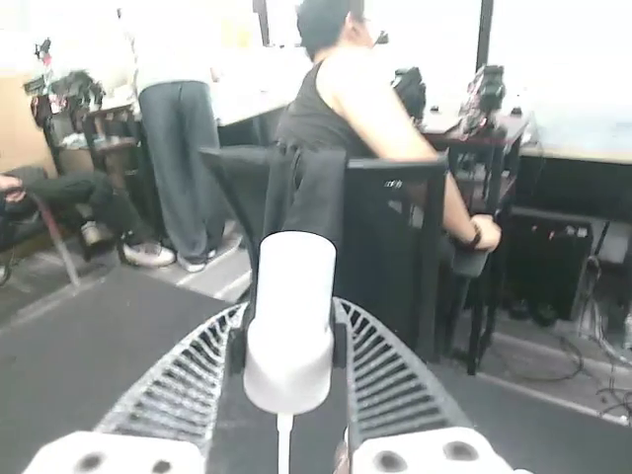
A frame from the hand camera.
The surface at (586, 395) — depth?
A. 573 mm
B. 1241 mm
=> B. 1241 mm
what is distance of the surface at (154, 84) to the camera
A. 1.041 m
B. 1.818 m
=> B. 1.818 m
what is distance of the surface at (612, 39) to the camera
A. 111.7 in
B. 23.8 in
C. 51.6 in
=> C. 51.6 in
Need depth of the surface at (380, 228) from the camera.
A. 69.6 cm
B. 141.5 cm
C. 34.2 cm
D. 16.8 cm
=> A. 69.6 cm
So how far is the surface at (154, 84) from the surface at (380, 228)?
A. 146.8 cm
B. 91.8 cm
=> A. 146.8 cm
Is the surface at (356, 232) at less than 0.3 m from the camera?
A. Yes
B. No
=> B. No
